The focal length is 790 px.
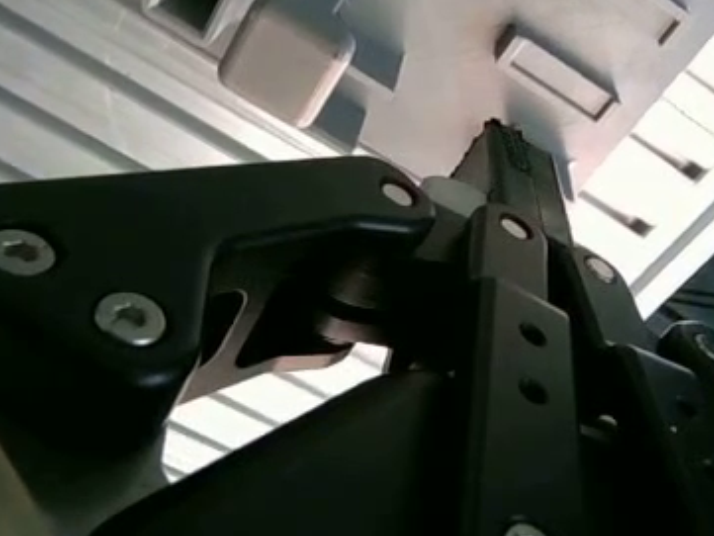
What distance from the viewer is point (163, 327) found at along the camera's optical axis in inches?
3.17

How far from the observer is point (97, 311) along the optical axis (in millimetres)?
79

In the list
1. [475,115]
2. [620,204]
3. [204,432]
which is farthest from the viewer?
[204,432]

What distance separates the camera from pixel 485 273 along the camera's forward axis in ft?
0.353

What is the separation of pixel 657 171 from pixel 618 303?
0.914ft

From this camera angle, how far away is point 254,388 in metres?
0.489

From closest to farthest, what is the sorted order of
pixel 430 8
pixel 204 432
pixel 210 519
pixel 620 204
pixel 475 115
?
1. pixel 210 519
2. pixel 430 8
3. pixel 475 115
4. pixel 620 204
5. pixel 204 432

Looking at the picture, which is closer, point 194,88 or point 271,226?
point 271,226

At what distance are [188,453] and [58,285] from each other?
0.465 meters

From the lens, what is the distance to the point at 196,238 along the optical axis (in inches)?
3.67

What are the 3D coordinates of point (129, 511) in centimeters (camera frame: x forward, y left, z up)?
(6.7, 1.8, -2.0)

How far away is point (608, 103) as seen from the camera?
336 millimetres

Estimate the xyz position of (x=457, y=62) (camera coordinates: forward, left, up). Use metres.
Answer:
(0.346, -0.045, 0.092)

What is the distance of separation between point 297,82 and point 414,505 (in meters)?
0.158

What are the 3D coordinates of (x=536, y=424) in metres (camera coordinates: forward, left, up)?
(0.082, -0.019, -0.016)

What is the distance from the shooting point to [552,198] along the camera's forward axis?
138 millimetres

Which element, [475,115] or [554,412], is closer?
[554,412]

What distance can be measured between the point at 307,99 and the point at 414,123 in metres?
0.157

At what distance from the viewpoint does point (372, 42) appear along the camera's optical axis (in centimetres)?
34.5

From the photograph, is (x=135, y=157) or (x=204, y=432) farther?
(x=204, y=432)

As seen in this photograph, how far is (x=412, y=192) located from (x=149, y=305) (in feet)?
0.163

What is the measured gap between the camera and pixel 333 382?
478mm

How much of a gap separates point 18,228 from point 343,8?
27.8cm
